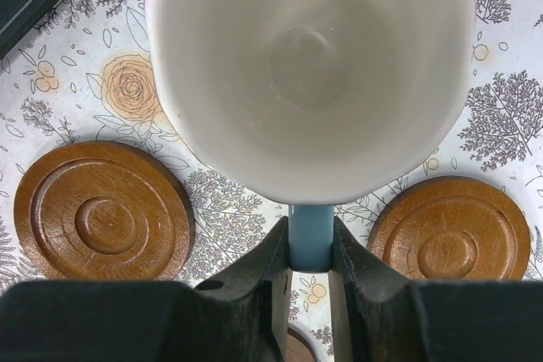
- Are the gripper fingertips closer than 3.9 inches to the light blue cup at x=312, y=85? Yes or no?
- yes
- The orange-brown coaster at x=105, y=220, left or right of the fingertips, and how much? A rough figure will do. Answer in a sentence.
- It's 5 inches to the left.
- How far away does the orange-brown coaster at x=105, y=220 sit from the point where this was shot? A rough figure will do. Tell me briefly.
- 8 inches.
